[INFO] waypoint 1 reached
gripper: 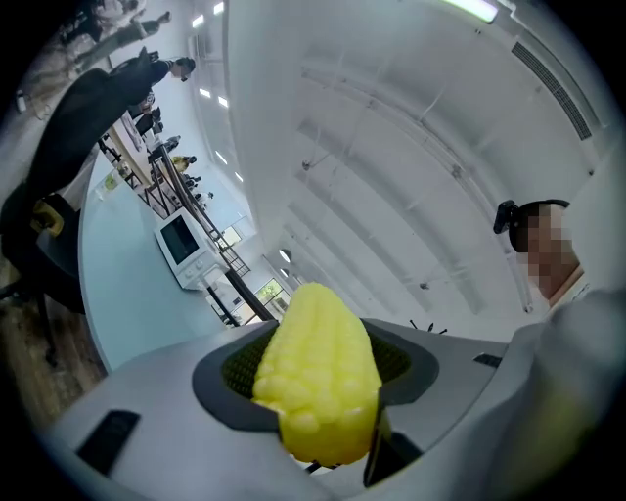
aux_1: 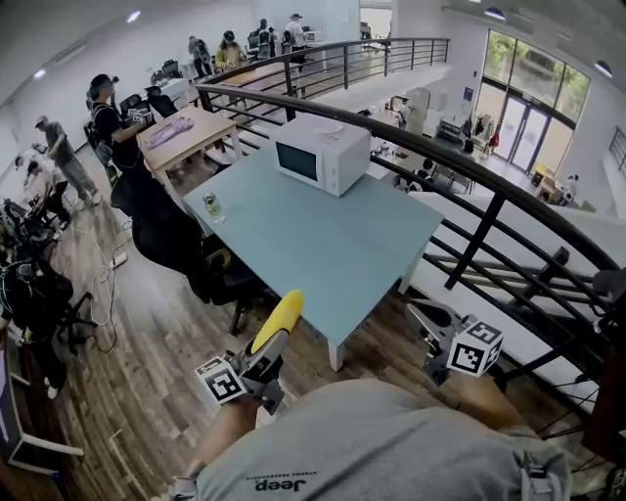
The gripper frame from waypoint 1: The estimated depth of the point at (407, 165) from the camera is 187 cm.
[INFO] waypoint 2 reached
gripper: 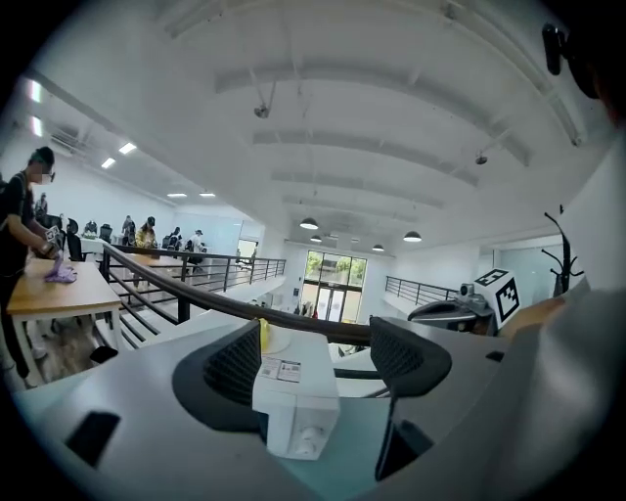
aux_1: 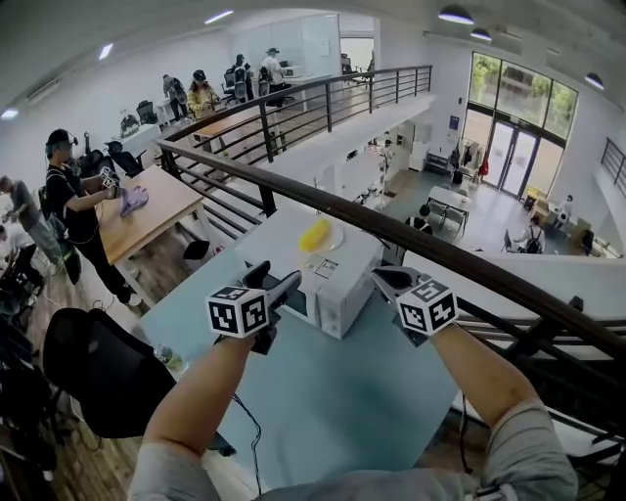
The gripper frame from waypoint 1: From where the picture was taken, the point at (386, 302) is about 456 cm away.
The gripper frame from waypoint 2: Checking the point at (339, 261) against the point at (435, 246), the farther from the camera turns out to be the point at (339, 261).
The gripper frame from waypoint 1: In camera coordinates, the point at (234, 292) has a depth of 723 cm.
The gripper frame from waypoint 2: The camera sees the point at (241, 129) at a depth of 229 cm.
